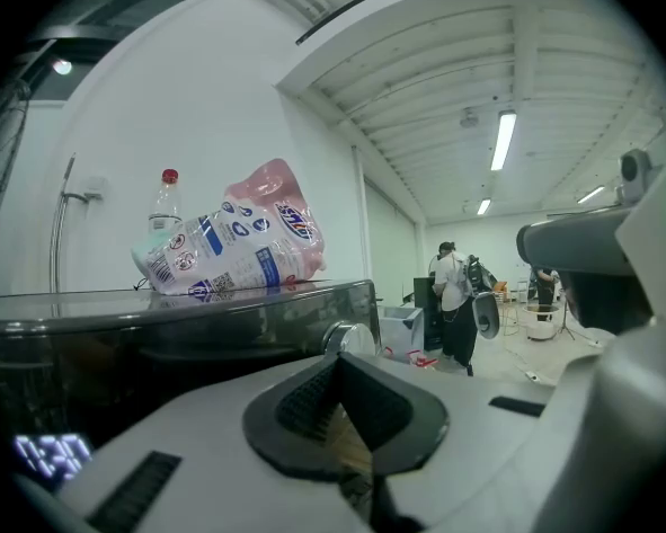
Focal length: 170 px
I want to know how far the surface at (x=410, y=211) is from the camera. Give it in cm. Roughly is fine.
395 cm
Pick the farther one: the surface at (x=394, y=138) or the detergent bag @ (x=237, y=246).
the surface at (x=394, y=138)
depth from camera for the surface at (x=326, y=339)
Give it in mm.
121 mm
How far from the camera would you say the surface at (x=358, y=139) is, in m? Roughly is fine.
1.75 m
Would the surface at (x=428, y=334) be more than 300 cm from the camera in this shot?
no
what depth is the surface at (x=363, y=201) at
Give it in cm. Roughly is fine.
180 cm
